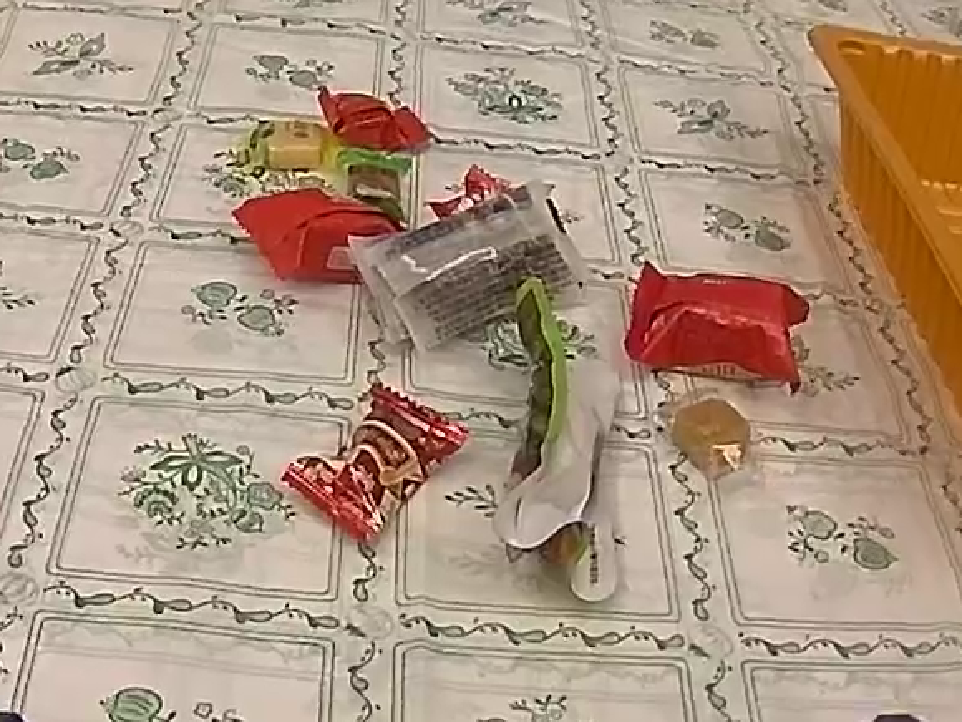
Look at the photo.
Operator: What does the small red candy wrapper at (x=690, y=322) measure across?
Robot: 3.5 cm
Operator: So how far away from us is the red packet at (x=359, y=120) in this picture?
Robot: 51.0 cm
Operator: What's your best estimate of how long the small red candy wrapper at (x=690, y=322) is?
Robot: 5.6 cm
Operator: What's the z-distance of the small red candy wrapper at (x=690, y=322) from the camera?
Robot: 42.4 cm
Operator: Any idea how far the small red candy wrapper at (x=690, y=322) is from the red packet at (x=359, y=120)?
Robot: 17.6 cm
